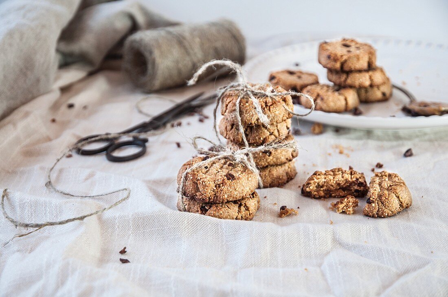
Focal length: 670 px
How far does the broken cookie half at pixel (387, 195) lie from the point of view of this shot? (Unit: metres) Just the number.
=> 0.448
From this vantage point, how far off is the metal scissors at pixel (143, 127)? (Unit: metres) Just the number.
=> 0.591
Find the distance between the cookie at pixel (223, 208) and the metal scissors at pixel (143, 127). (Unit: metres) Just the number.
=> 0.177
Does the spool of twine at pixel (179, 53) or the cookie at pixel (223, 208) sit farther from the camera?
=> spool of twine
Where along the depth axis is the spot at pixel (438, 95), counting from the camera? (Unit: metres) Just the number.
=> 0.628
